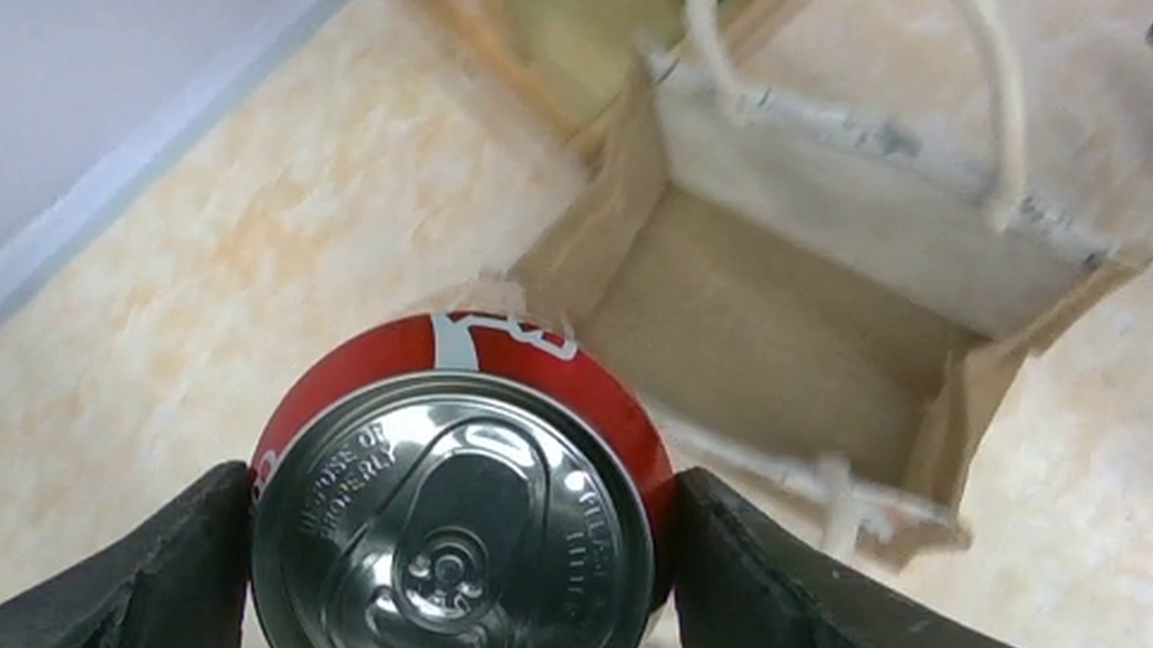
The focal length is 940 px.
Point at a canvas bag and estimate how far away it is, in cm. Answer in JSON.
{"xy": [824, 295], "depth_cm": 50.5}
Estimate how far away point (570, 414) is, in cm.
12.6
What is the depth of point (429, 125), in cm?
60.1
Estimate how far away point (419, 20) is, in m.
0.621
